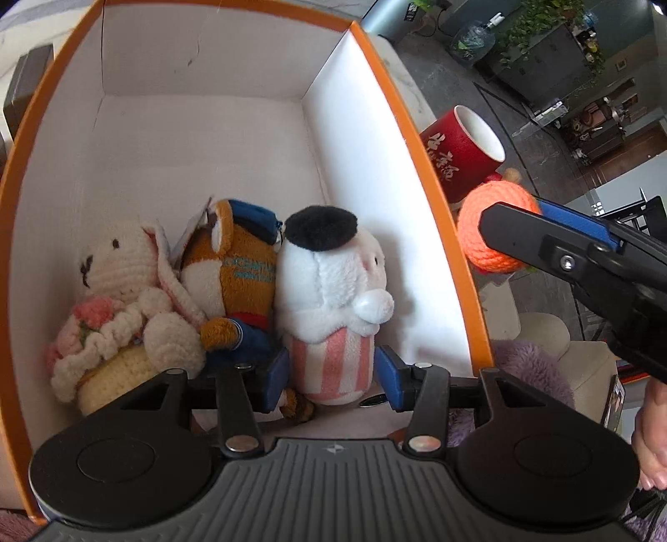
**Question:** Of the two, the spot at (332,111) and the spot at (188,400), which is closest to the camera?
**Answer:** Should be the spot at (188,400).

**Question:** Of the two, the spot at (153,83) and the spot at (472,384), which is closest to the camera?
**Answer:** Should be the spot at (472,384).

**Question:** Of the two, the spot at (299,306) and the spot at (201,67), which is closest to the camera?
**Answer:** Should be the spot at (299,306).

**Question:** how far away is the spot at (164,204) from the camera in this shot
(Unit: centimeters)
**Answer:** 19.9 cm from the camera.

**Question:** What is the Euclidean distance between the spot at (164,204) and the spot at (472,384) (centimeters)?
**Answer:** Approximately 22.0 cm.

